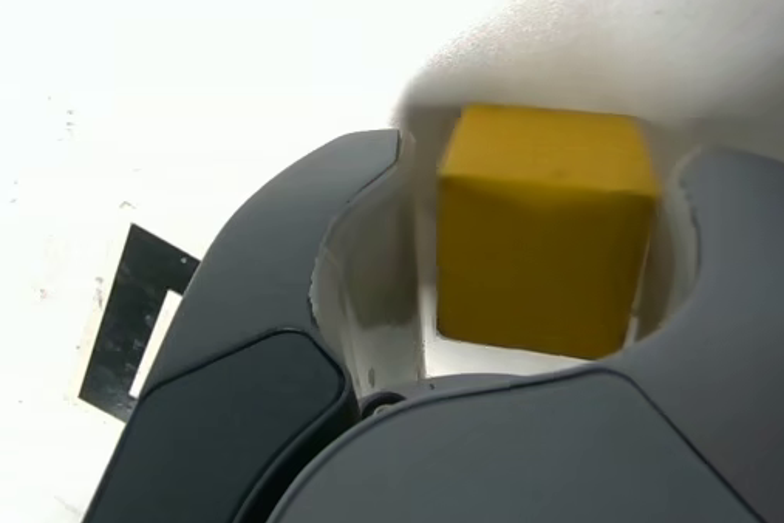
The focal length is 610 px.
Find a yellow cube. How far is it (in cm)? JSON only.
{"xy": [543, 226], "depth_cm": 11.3}
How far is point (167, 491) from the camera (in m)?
0.060
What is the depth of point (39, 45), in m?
0.167
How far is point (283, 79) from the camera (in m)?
0.156
